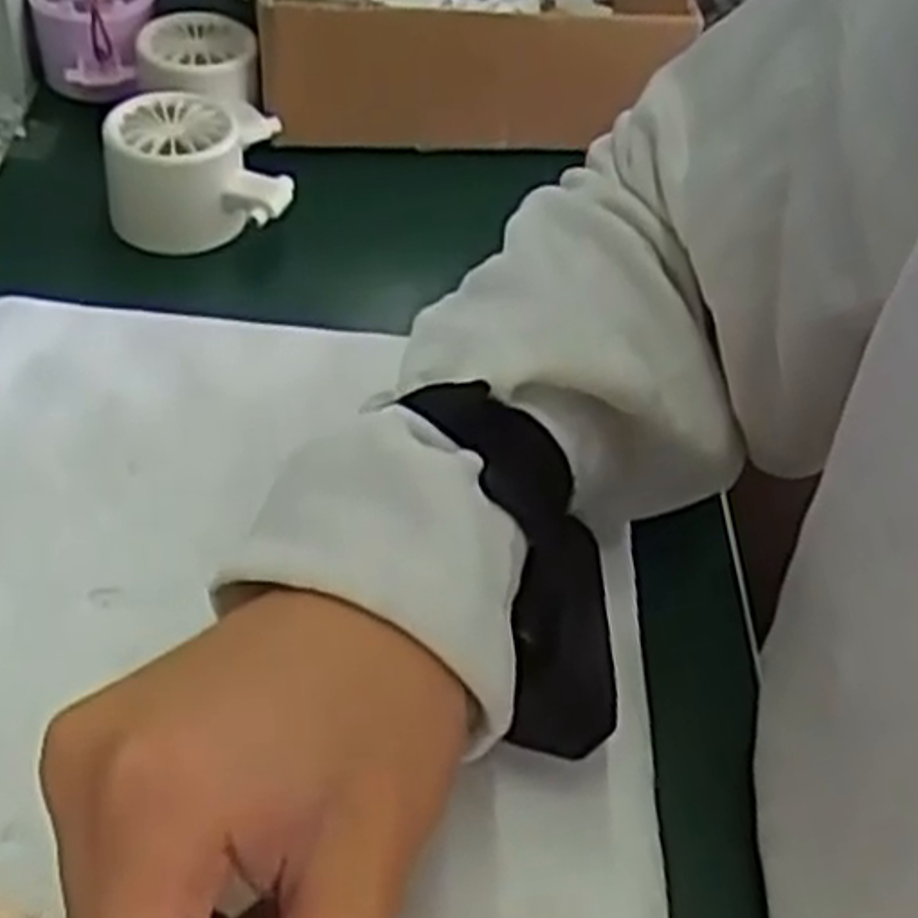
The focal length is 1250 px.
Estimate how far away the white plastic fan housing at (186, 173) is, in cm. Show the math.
Edge pixels: (104, 178), (292, 178)
Actual size ≈ 7.9 cm
Apparent size = 292 - 104 = 188 px
Depth = focal length * actual size / apparent size = 1250 * 7.9 / 188 = 52.5 cm
